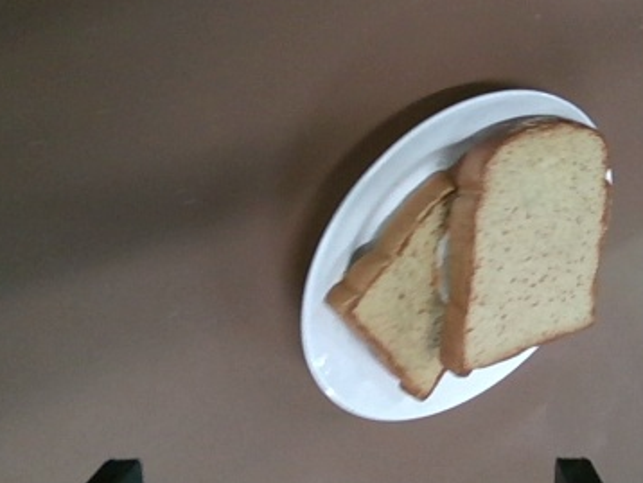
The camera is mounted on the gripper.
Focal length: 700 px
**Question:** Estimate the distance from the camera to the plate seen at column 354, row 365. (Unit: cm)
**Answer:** 41.5

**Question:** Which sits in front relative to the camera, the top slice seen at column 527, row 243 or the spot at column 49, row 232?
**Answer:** spot at column 49, row 232

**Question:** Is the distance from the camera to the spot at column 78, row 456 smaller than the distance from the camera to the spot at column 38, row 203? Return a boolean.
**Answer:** false

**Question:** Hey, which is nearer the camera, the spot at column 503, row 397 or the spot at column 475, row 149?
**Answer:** spot at column 475, row 149

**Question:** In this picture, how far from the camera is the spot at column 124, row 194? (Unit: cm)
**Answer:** 31.9

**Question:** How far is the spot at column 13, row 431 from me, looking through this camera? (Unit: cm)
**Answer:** 35.4

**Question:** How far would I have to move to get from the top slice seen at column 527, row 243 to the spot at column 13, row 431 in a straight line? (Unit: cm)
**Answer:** 27.8

